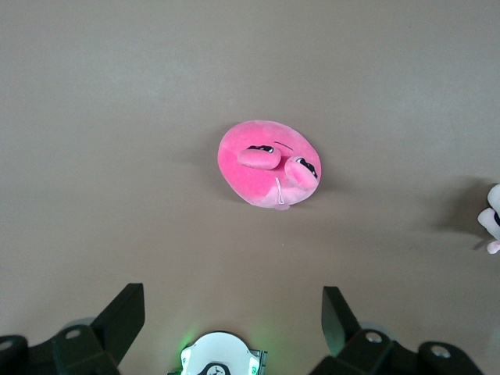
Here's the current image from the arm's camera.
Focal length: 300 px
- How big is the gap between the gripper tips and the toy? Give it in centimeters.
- 28.4cm
